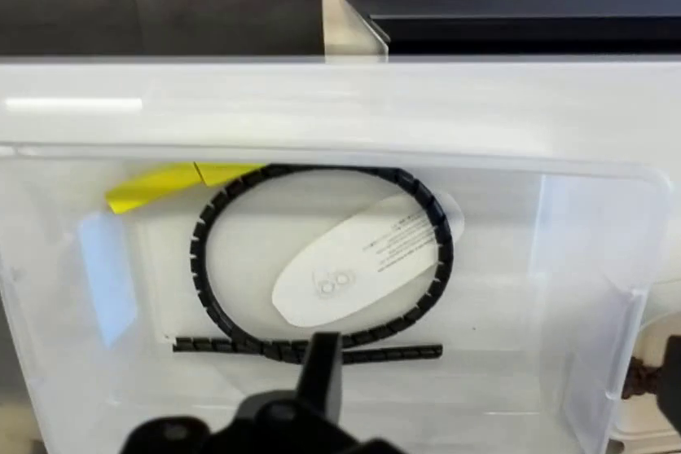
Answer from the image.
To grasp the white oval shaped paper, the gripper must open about 0.060 m.
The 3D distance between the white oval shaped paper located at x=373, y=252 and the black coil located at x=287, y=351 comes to 0.099 m.
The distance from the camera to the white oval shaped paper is 0.413 m.
